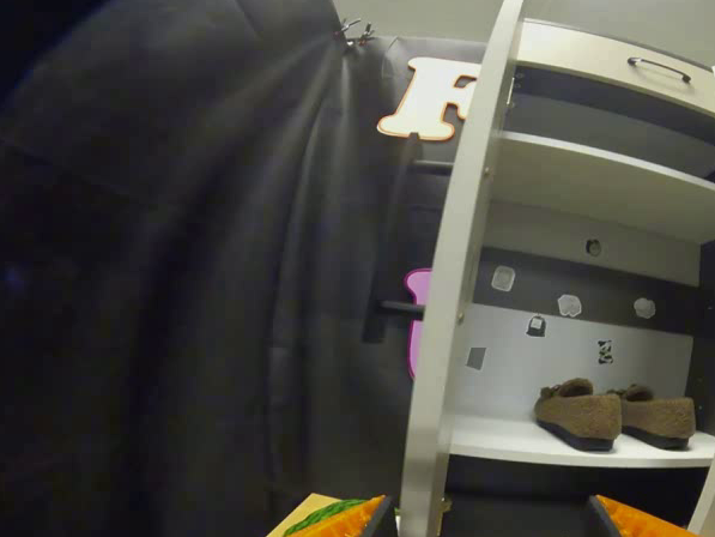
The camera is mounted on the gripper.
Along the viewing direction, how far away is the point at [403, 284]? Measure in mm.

About 803 millimetres

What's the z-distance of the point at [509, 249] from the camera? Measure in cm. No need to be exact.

About 67 centimetres

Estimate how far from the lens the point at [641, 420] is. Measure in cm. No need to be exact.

About 38 centimetres

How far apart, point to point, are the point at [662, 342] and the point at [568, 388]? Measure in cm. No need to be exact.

About 29 centimetres

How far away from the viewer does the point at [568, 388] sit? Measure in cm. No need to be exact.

About 46 centimetres

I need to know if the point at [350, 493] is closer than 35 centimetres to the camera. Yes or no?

No

